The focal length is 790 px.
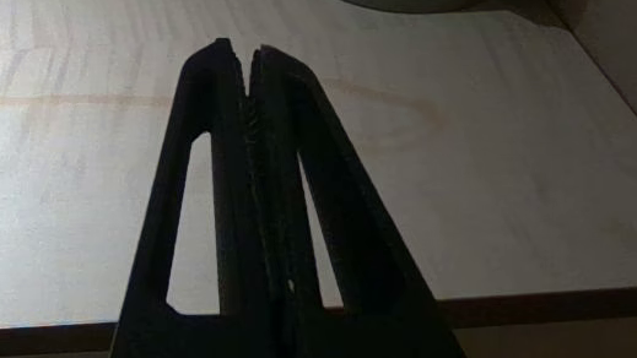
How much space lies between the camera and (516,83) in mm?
466

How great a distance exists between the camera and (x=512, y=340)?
1.233 ft

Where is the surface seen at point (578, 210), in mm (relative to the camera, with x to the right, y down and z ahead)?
(120, 13, 401)

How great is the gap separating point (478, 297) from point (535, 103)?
0.143 m

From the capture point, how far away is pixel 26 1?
0.491 m

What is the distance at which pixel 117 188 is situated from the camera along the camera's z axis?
0.378m

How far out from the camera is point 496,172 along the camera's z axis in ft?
1.360

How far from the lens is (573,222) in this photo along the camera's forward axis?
0.396 m

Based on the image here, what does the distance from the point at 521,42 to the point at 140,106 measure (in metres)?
0.231

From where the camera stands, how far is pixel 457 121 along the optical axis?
1.436ft

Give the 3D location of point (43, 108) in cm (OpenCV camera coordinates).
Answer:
(-15.1, -3.8, 41.6)

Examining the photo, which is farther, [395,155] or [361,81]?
[361,81]

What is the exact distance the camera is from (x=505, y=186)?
0.408 metres

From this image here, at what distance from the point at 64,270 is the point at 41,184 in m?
0.056

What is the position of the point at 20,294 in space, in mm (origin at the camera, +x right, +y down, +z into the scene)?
(-128, 50, 330)

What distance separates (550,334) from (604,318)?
24 millimetres

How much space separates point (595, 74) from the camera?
0.478m

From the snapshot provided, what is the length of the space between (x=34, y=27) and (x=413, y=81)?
9.12 inches

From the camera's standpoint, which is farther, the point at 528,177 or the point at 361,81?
the point at 361,81

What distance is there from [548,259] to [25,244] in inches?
9.23
